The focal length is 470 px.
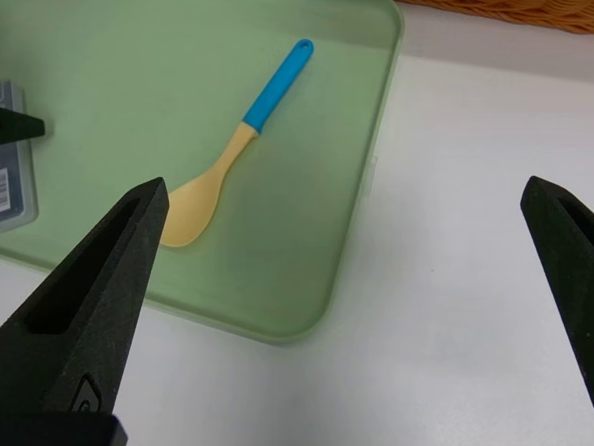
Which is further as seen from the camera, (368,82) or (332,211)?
(368,82)

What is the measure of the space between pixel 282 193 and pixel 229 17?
0.161 meters

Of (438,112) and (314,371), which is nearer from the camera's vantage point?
(314,371)

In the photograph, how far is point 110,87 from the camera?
376 mm

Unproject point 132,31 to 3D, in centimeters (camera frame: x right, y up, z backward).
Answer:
(-13.9, 16.1, -38.8)

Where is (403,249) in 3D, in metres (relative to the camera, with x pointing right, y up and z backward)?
(0.070, -0.018, -0.307)

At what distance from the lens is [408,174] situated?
0.320 metres

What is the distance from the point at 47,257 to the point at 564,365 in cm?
35.5

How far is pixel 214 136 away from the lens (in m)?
0.349

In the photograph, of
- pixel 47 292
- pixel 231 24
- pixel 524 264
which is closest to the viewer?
pixel 47 292

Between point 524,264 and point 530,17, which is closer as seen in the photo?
point 524,264

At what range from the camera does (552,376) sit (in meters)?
0.273

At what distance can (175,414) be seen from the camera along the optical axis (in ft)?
0.991

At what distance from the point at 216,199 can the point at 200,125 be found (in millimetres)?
64

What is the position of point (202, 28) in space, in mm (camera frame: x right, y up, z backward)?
(-77, 159, -377)

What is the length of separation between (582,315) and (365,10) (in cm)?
32.5

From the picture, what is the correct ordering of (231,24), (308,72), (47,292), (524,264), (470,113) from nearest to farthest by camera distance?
(47,292)
(524,264)
(470,113)
(308,72)
(231,24)

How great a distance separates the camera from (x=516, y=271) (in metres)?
0.292

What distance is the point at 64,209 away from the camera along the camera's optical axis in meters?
0.353

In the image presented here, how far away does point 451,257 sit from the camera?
11.84 inches

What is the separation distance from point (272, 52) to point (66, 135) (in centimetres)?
17.7

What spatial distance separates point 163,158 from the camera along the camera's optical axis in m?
0.351

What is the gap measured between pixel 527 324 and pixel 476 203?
0.268ft
